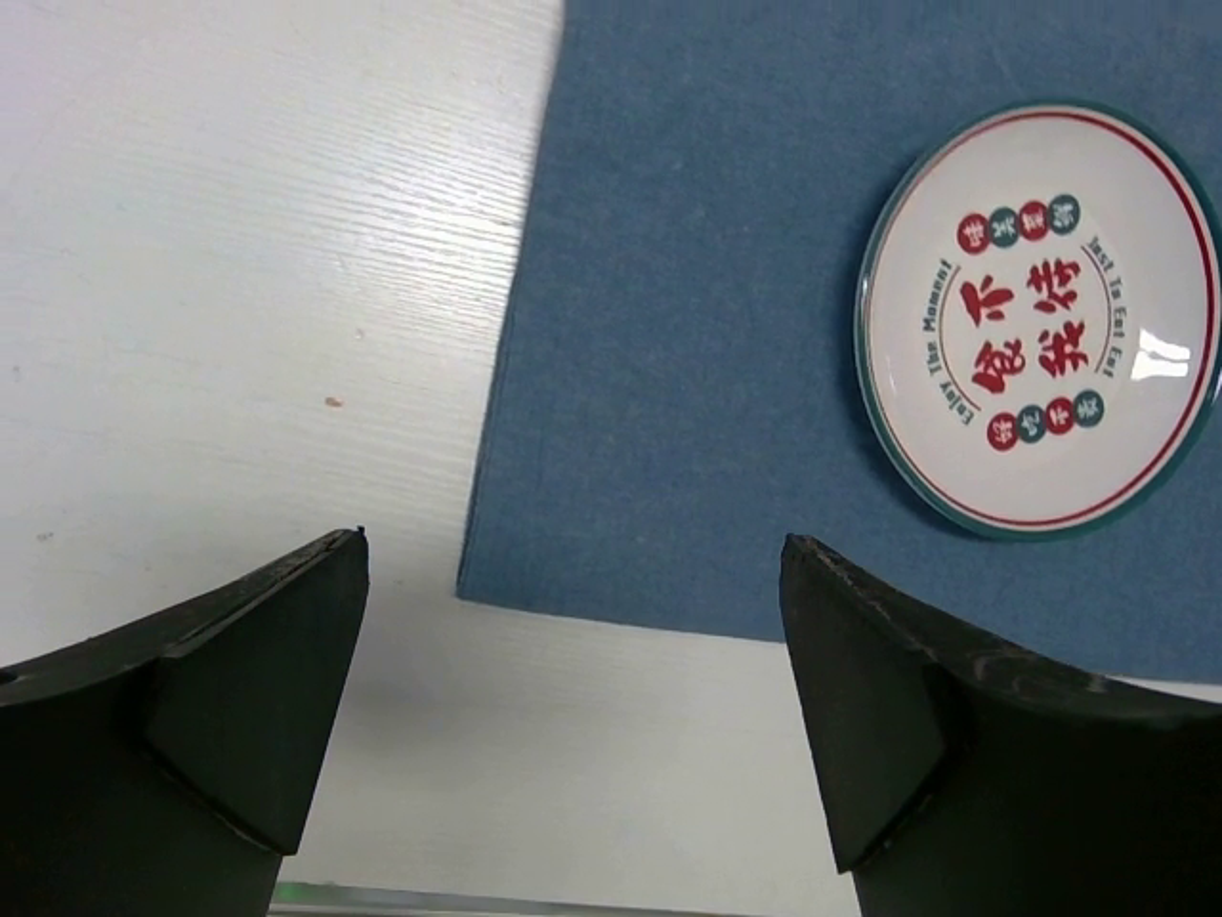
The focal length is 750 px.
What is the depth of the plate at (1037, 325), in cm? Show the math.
Physical size ≈ 19.7 cm
Edges: (1037, 104), (1037, 537)
Apparent size = 537 - 104 = 433 px
Depth = focal length × physical size / apparent size = 750 × 19.7 / 433 = 34.1 cm
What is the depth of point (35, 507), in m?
0.284
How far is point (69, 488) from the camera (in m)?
0.286
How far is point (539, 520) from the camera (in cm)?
32.1
